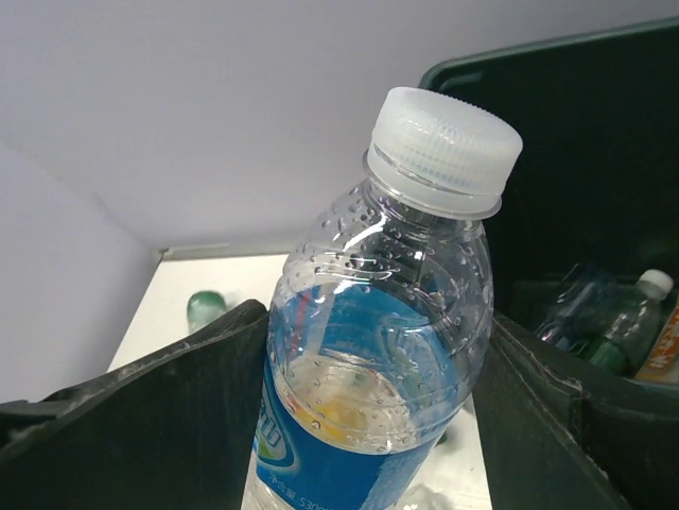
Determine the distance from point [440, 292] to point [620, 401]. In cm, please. 4.7 centimetres
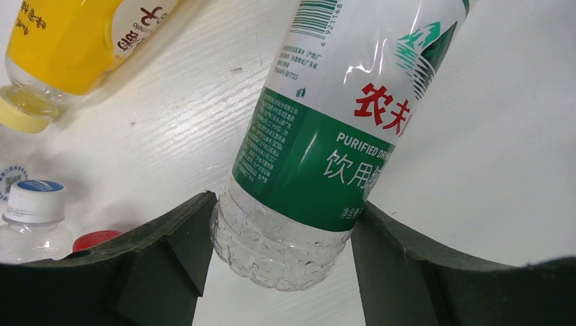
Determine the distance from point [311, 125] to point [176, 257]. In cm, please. 6.1 centimetres
